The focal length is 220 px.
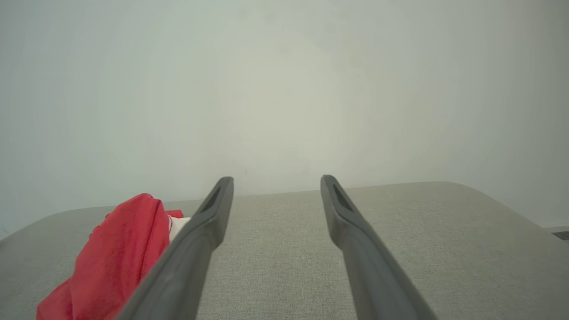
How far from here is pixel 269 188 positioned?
0.66 meters

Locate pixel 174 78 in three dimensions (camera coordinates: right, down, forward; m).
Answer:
(-0.290, -0.214, 0.572)

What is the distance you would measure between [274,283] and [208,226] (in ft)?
0.72

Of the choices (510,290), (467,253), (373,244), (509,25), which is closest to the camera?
(373,244)

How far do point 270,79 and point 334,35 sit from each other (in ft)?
0.62

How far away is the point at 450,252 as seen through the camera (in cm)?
28.0

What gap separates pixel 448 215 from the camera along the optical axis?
356 mm

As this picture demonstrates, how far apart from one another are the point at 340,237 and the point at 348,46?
1.845 ft

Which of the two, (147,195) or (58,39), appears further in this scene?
(58,39)

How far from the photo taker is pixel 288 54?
54.4 cm

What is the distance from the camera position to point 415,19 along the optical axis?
505mm

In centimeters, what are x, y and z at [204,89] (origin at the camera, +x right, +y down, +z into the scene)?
(-21.2, -18.8, 57.7)

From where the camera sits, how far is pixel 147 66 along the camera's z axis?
1.854ft

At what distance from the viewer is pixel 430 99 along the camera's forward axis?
56.1 centimetres

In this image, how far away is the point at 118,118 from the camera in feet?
2.01

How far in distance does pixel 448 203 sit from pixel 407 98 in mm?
295

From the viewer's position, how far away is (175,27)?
534mm

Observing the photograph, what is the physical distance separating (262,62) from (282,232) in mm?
420

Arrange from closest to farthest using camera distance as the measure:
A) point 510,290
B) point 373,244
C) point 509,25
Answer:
point 373,244, point 510,290, point 509,25

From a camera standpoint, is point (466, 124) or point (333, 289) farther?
point (466, 124)

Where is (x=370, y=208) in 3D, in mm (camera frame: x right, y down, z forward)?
(158, 90, 398)

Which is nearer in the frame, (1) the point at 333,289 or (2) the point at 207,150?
(1) the point at 333,289

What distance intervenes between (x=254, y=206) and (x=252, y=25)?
1.424ft
